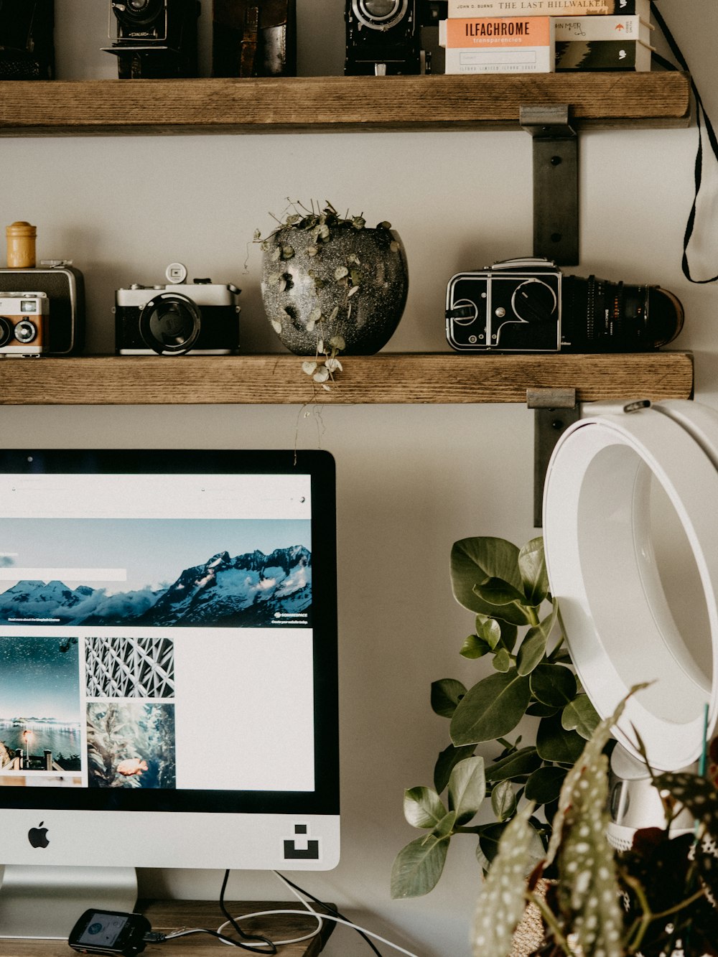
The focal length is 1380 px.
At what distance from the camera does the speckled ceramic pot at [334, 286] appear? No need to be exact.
131 cm
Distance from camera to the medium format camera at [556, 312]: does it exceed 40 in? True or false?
true
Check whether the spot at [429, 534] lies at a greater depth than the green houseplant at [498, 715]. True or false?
true
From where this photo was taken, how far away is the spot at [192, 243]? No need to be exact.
153 cm
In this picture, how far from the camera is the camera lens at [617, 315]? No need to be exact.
135 cm
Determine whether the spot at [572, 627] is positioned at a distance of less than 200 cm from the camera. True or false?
true
